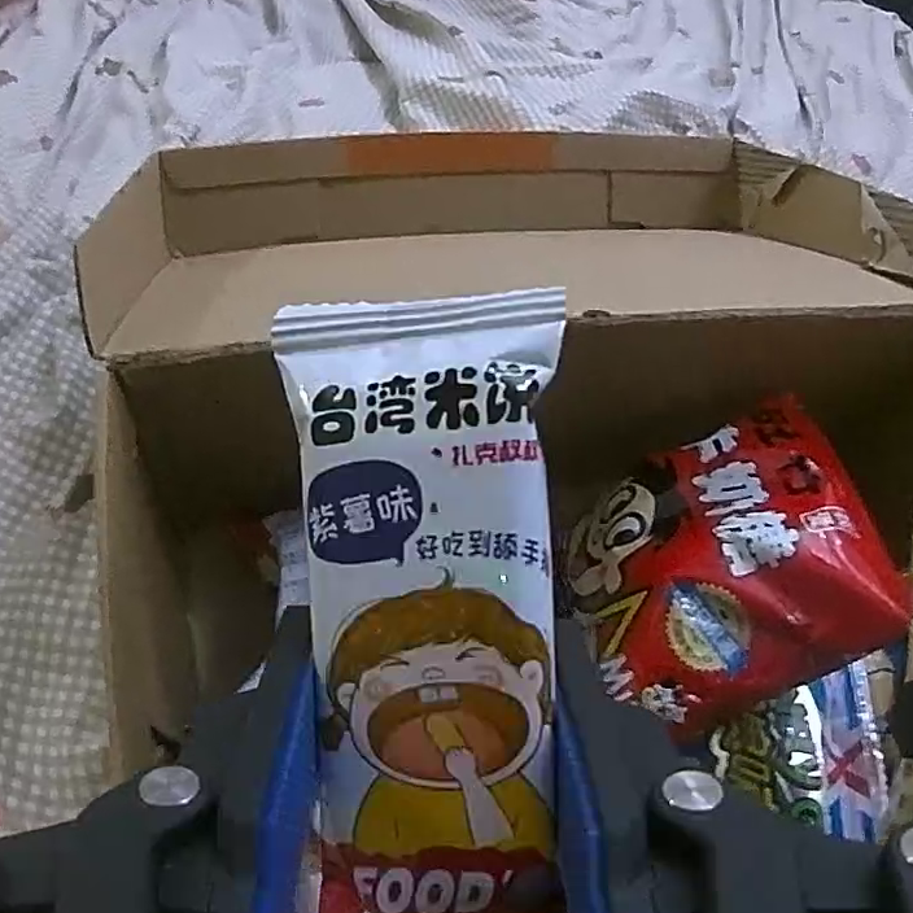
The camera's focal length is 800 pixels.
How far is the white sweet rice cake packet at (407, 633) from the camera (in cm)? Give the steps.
Real size ≈ 3.1 cm
Edges: (309, 637), (554, 629)
Apparent size = √((554 - 309)² + (637 - 629)²) = 245 px
Distance from the camera = focal length · real size / apparent size = 800 · 3.1 / 245 = 10.1 cm
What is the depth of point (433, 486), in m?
0.103
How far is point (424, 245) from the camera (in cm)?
32.8
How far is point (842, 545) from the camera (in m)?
0.187
